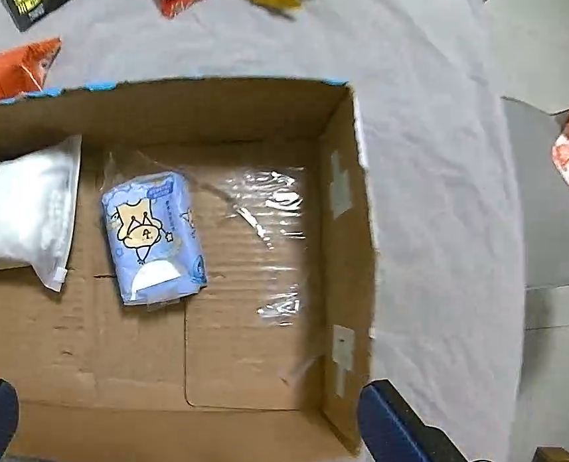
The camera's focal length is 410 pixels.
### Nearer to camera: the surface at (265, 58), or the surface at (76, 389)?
The surface at (76, 389)

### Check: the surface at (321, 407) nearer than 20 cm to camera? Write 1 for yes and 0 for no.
0

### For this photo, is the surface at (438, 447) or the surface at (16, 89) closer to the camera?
The surface at (438, 447)

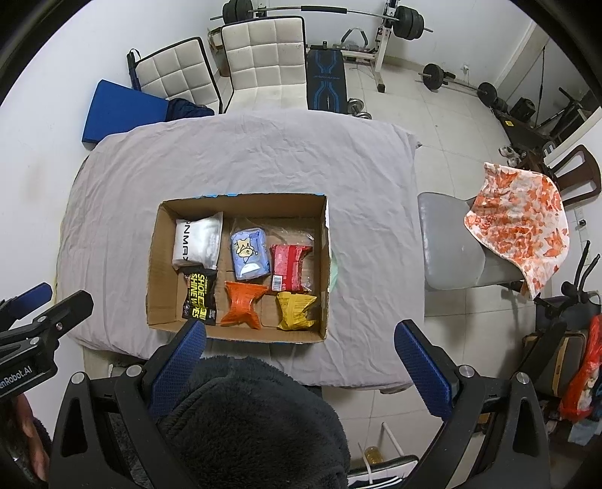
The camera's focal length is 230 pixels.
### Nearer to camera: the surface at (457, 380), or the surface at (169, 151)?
The surface at (457, 380)

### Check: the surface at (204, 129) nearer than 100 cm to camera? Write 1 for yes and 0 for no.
1

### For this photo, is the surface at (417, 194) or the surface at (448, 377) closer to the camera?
The surface at (448, 377)

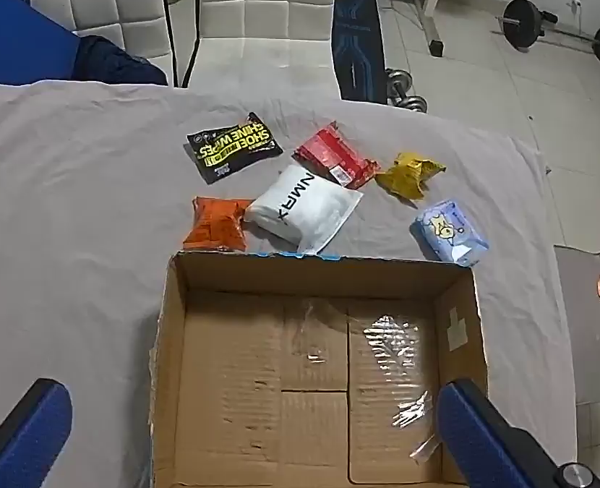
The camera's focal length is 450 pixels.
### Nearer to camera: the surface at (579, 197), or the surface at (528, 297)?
The surface at (528, 297)

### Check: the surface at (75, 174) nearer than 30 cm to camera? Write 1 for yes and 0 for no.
0

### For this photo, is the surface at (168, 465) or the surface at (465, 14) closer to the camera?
The surface at (168, 465)

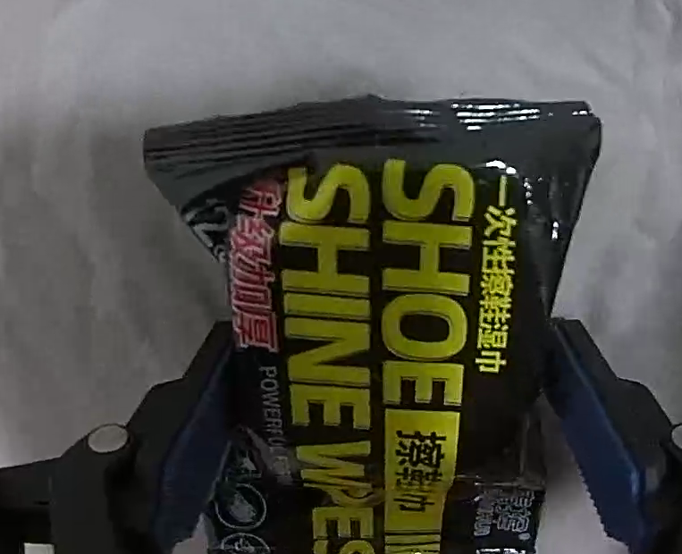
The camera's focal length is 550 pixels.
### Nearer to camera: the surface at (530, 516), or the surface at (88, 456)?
The surface at (88, 456)

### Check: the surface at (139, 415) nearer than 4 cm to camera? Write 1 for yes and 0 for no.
0

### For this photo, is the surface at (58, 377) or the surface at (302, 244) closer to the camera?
The surface at (302, 244)

